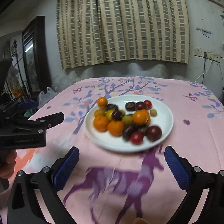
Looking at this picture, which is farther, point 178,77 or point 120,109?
point 178,77

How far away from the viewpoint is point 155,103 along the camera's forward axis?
0.339 m

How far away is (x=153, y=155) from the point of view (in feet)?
0.678

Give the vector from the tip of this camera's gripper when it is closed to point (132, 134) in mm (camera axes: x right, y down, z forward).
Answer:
(32, 7, 103)

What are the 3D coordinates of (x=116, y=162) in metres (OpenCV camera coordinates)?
(0.008, 0.107, 0.209)

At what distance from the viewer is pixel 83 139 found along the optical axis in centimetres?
28.0

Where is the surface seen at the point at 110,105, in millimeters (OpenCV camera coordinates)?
(-4, -21, 357)

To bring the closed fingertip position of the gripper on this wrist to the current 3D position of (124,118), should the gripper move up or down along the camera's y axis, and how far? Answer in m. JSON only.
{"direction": "up", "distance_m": 0.028}

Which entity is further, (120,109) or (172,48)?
(172,48)

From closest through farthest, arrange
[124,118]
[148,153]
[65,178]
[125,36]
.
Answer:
[65,178], [148,153], [124,118], [125,36]

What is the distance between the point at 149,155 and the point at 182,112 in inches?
8.20

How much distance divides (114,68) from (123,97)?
786 mm

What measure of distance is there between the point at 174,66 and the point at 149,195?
106.3 centimetres

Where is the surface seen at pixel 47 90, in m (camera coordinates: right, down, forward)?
(-0.805, -0.276, 1.125)

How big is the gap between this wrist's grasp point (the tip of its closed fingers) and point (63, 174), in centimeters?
7.8

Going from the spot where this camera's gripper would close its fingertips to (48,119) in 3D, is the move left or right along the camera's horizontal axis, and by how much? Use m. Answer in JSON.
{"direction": "left", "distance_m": 0.103}

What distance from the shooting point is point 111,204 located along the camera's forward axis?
0.134 m

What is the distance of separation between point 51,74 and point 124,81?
55.11 inches

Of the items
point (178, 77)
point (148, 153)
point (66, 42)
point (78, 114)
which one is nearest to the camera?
point (148, 153)

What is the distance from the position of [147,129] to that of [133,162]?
0.264 feet

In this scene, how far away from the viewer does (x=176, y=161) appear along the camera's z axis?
0.074 metres

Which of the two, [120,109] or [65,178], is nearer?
[65,178]

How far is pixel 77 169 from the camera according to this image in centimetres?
20.6

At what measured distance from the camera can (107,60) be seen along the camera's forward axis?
3.134 feet

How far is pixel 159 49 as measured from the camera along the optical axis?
779mm

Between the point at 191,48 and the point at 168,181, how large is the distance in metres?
1.105

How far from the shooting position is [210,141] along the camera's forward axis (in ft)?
0.592
